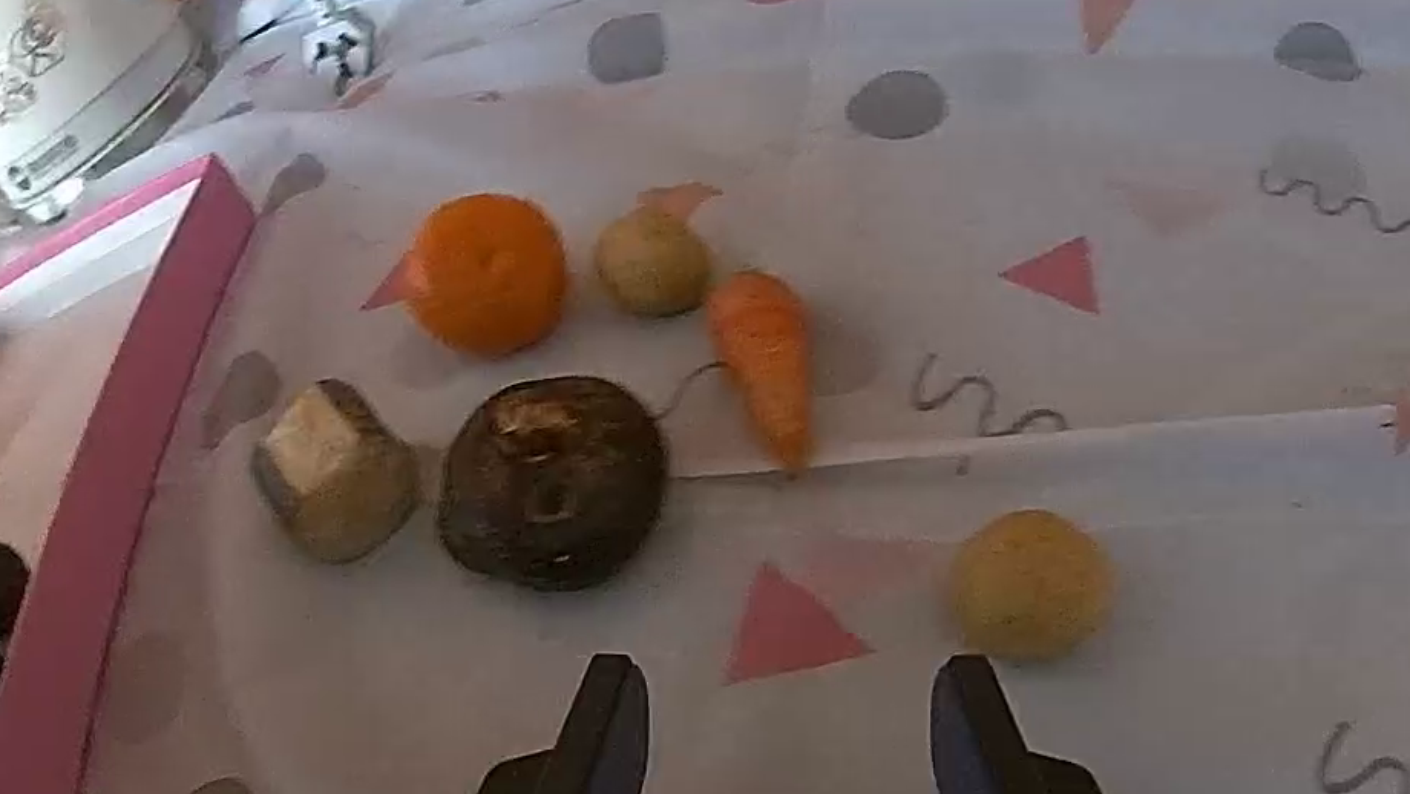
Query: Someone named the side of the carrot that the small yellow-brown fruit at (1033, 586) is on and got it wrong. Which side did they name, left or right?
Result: left
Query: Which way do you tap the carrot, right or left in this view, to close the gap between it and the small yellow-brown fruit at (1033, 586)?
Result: right
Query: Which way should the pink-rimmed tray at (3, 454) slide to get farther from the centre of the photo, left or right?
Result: left
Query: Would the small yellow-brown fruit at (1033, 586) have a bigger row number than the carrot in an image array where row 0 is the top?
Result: yes
